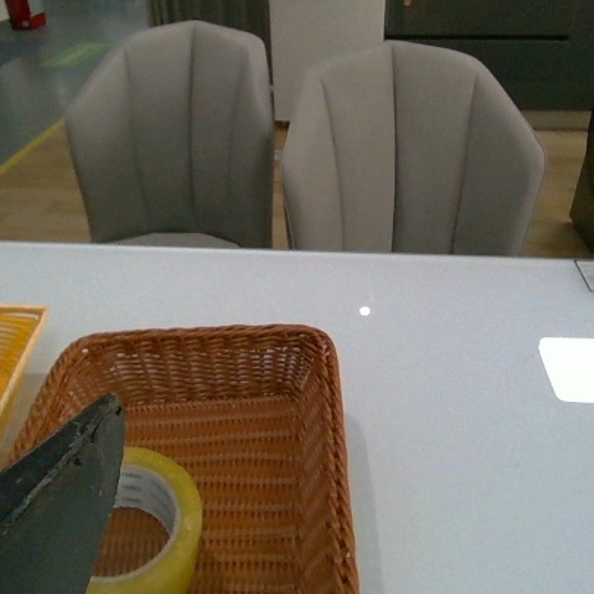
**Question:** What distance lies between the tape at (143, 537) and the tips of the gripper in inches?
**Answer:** around 15.5 in

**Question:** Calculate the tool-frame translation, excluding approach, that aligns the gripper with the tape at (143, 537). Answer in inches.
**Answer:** left 5.4 in and down 12.2 in

